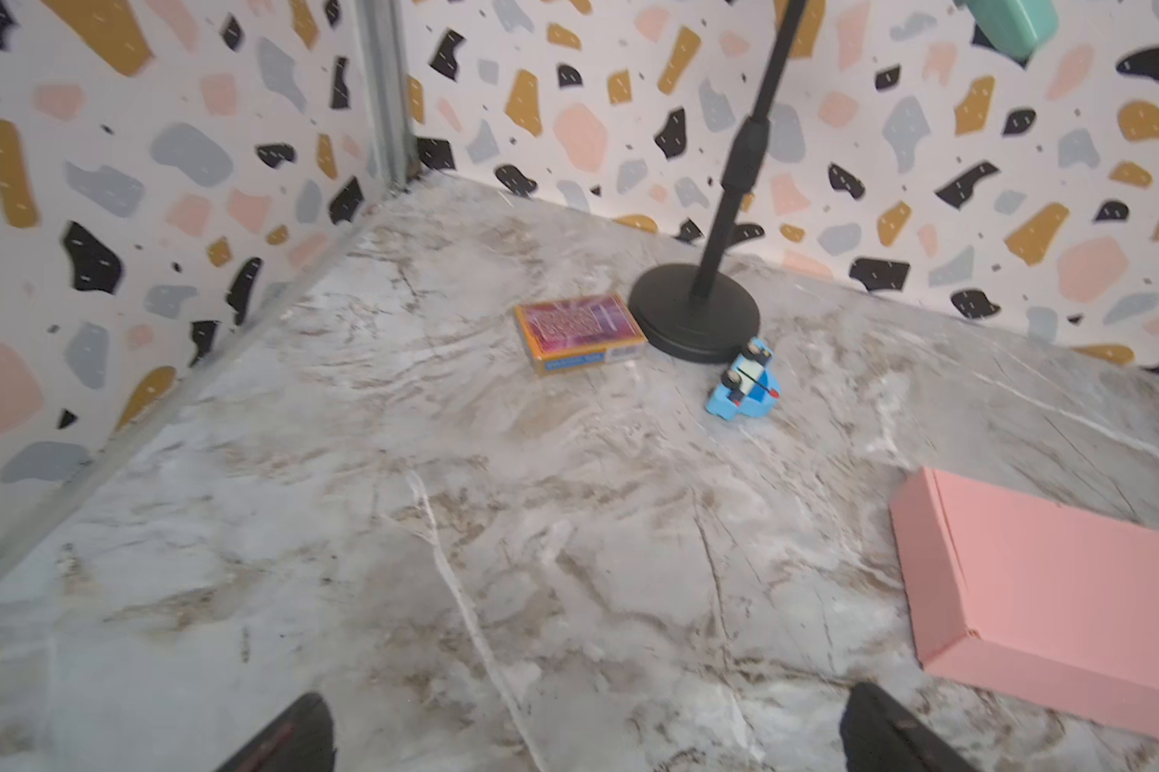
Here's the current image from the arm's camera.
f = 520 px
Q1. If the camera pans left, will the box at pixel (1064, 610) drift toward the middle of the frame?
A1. no

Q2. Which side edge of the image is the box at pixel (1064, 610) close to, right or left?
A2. right

